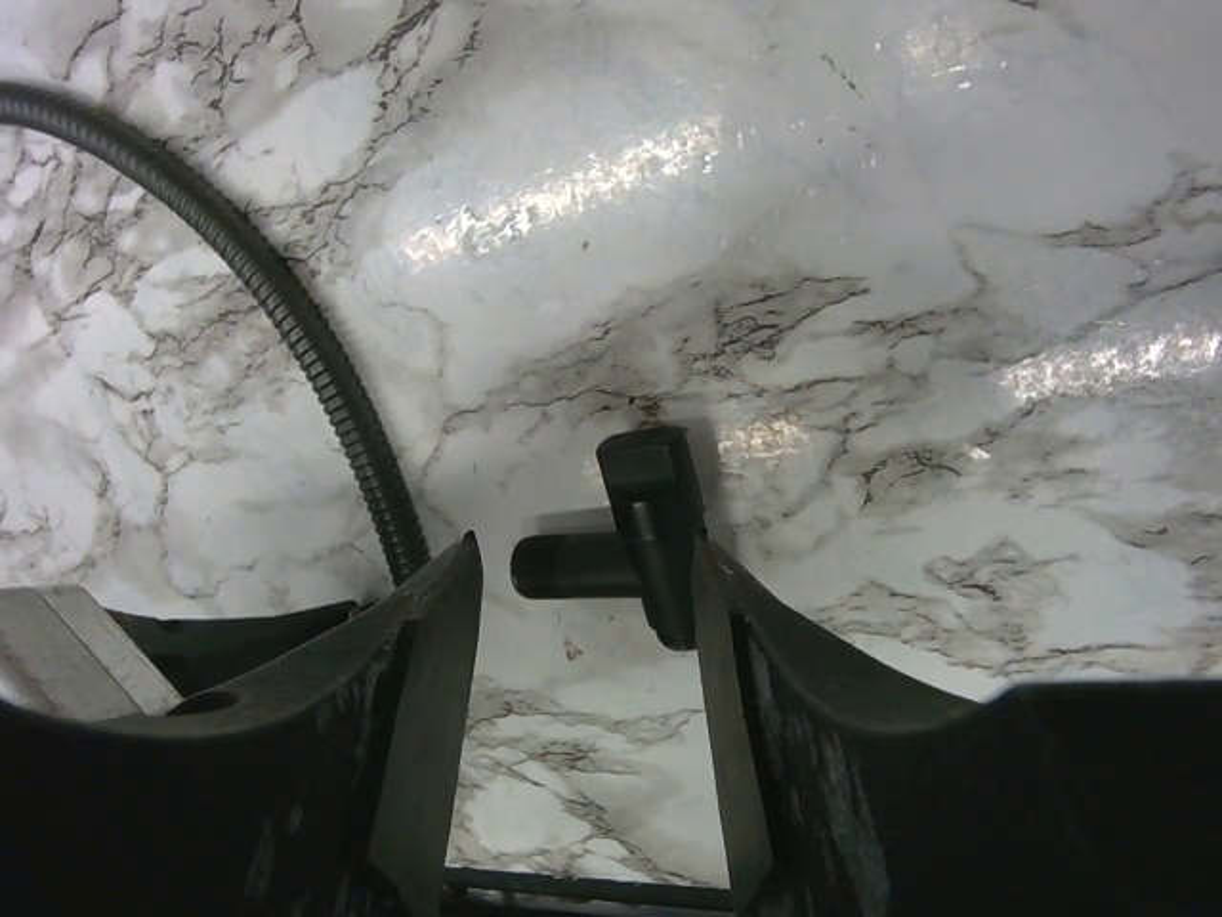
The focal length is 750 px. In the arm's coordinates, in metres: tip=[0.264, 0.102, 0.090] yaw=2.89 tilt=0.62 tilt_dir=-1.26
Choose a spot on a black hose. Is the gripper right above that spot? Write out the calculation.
Black hose: at (264, 277)
Going straight down, the gripper lands at: (669, 466)
Offset right in the picture ≈ -0.138 m
Offset up in the picture ≈ 0.044 m
Picture right, in the arm's axes = (cos(yaw), sin(yaw)) = (cos(2.89), sin(2.89)) = (-0.969, 0.249)
Picture up, in the arm's axes = (-sin(yaw), cos(yaw)) = (-0.249, -0.969)
Move = offset right × picture right + offset up × picture up = -0.138 × (-0.969, 0.249) + 0.044 × (-0.249, -0.969) = (0.123, -0.077) m
New position = tip + move = (0.264, 0.102) + (0.123, -0.077) = (0.387, 0.025) m
Distance to move = √(0.123² + (-0.077)²) = 0.145 m
Lined up (within 0.02 m)? 0.145 ≥ 0.02, so no
